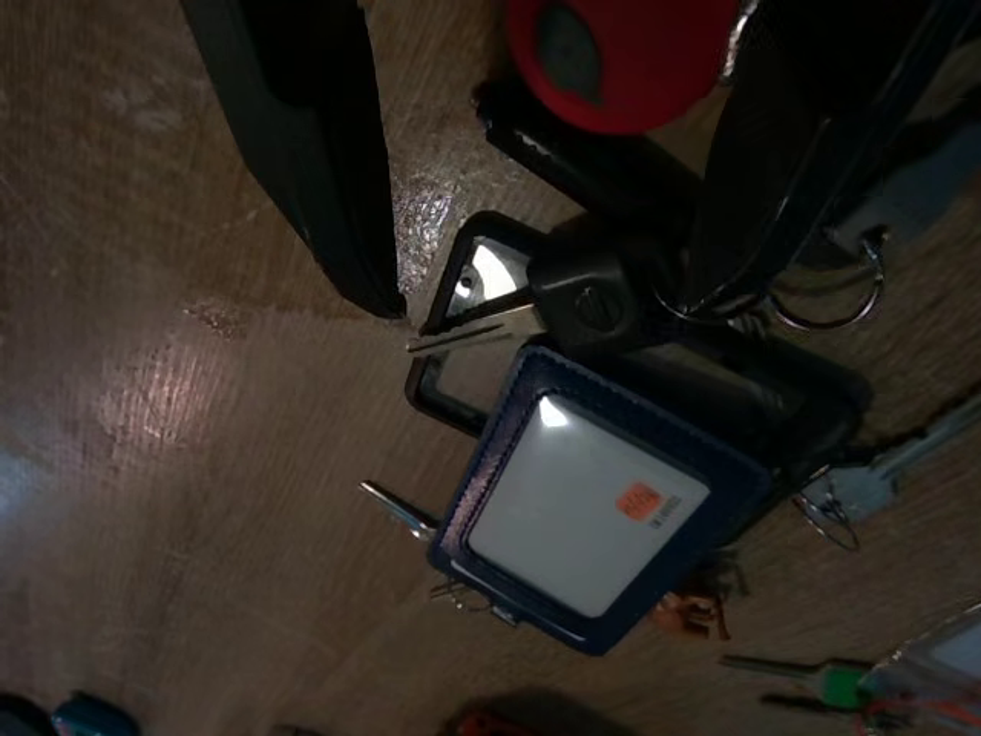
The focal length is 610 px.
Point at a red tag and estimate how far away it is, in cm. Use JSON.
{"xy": [620, 40], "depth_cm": 10.2}
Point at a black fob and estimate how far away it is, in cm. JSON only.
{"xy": [590, 299], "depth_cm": 13.5}
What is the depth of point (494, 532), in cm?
19.7
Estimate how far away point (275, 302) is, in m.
0.179
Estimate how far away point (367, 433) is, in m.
0.204
